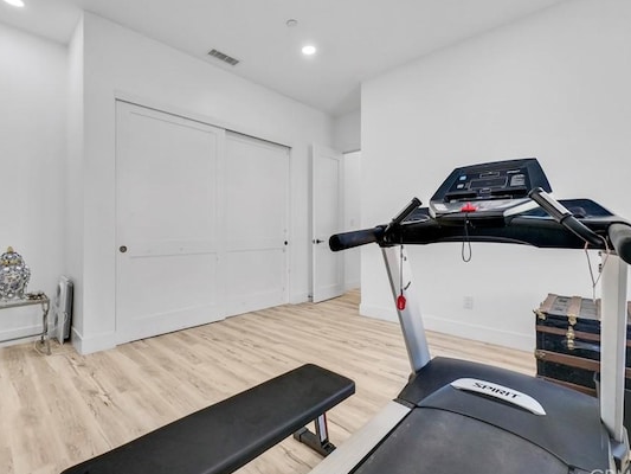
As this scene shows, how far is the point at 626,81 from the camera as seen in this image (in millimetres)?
2638

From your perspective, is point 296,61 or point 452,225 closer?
point 452,225

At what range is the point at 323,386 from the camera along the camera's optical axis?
1.47m

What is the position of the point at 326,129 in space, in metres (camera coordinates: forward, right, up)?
(5.30, 0.15, 1.74)

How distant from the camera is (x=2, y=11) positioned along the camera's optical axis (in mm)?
2627

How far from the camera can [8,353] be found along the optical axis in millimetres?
2673

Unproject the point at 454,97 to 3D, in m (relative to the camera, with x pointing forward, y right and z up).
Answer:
(3.44, 1.41, 1.43)

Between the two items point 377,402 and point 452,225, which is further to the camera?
point 377,402

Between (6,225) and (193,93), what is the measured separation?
7.33 ft

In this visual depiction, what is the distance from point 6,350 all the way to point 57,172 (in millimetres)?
1721

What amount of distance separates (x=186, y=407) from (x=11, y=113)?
3.13m

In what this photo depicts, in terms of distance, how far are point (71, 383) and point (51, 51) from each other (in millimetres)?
3172

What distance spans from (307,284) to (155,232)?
96.4 inches

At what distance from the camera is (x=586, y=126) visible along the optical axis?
9.14 feet

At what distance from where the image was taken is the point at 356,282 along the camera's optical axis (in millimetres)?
6173

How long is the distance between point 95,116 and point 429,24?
3159 mm

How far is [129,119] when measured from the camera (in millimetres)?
2986

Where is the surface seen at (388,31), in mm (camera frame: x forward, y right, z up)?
(3172, 693, 1978)

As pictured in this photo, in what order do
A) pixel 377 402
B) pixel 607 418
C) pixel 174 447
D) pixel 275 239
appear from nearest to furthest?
1. pixel 174 447
2. pixel 607 418
3. pixel 377 402
4. pixel 275 239

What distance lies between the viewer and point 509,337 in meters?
3.11

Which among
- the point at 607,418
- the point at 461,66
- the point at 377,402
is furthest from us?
the point at 461,66

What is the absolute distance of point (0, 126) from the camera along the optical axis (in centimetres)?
277

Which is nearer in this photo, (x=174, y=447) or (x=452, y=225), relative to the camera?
(x=174, y=447)
